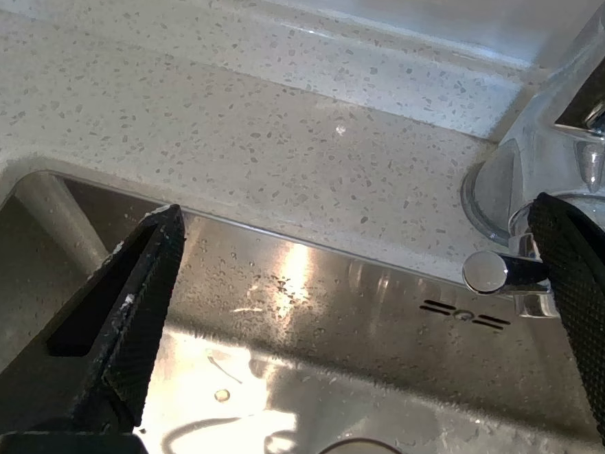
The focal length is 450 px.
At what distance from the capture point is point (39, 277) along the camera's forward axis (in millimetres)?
246

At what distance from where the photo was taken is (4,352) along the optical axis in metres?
0.24

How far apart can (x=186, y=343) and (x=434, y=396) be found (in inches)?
8.67

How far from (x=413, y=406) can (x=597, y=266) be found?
1.067 ft

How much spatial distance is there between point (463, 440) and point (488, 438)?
2.2 cm

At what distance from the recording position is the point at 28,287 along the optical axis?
0.24 m

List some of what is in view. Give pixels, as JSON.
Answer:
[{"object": "thin side lever", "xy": [487, 272]}]

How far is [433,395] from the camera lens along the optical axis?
37.5cm

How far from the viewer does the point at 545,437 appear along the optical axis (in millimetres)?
369

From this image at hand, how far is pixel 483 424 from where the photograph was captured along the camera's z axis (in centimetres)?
37.2

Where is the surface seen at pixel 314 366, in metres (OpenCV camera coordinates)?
(0.010, 0.120, 0.382)

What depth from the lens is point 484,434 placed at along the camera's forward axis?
368 millimetres

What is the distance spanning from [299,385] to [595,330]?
0.32m

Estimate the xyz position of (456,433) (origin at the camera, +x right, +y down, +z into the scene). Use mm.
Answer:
(129, 173, 367)

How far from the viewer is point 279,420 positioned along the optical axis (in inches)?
14.16
